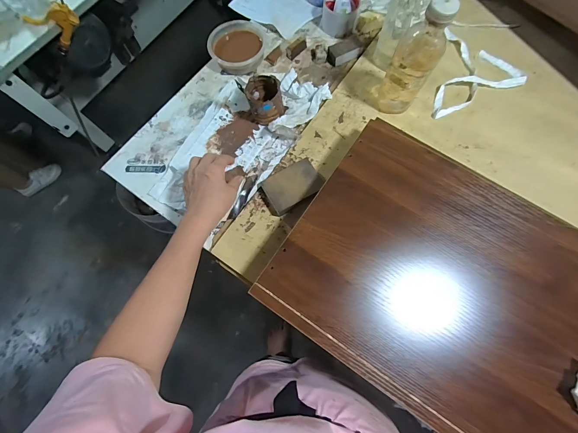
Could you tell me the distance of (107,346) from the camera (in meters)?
0.314

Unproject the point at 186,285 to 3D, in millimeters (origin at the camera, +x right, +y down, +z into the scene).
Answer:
(-143, 96, 385)

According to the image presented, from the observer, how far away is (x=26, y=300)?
1.301m

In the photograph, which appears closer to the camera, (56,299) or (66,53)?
(66,53)

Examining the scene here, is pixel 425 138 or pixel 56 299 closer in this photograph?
pixel 425 138

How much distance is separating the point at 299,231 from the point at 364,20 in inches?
21.10

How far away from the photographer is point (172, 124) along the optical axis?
0.600m

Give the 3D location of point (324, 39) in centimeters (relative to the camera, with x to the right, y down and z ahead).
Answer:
(8.4, -41.8, 65.5)

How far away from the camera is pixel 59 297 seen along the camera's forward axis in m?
1.318

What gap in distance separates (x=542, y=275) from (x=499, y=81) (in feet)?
1.359

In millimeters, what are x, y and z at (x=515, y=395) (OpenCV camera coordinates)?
(293, 232, 358)

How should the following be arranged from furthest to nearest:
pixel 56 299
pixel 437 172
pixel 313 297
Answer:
pixel 56 299
pixel 437 172
pixel 313 297

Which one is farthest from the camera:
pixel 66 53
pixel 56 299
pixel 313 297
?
pixel 56 299

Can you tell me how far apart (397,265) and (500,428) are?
0.753 ft

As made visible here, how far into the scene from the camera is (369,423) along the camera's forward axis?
1.160 ft

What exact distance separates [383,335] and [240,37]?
0.671 metres

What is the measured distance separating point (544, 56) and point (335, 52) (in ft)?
1.534

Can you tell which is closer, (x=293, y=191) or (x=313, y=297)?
(x=313, y=297)

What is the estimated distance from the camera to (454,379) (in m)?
0.367

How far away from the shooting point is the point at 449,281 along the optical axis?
0.397 meters

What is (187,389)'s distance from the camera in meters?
1.129

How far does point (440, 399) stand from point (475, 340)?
3.53 inches

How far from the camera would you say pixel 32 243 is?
1.418 m
